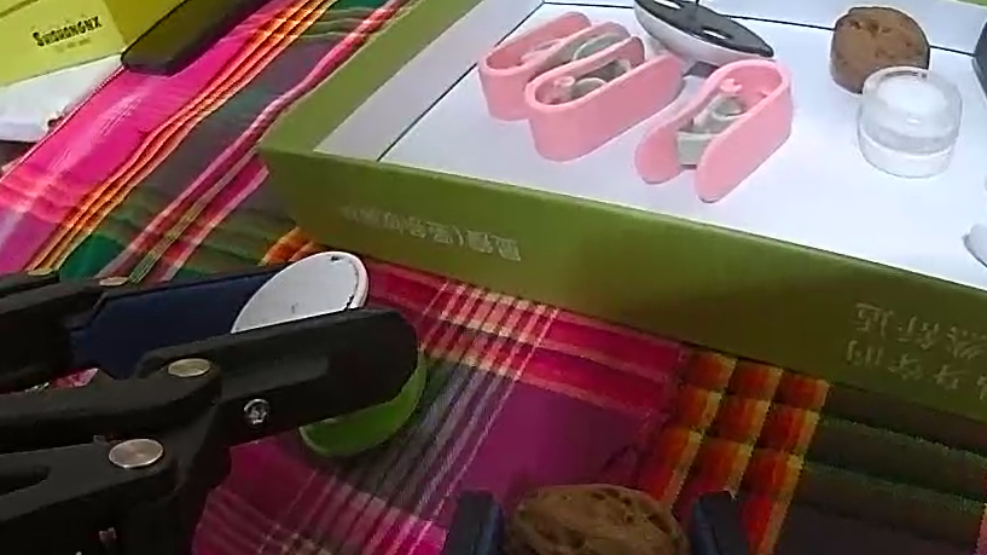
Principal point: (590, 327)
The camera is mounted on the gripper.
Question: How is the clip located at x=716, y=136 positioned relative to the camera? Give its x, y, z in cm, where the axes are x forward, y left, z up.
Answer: (17.7, -3.2, 4.7)

